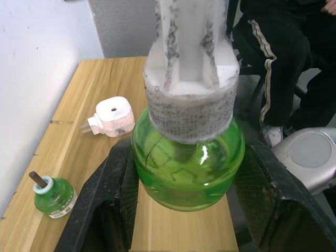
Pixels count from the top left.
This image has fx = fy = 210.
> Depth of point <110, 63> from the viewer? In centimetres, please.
51.0 centimetres.
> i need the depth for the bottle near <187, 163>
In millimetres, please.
66 millimetres.
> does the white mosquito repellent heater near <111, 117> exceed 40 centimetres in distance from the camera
No.
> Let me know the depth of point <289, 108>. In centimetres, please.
94.0 centimetres.
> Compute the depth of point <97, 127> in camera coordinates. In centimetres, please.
32.7 centimetres.
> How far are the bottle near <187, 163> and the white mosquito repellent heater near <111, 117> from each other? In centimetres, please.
26.9 centimetres.
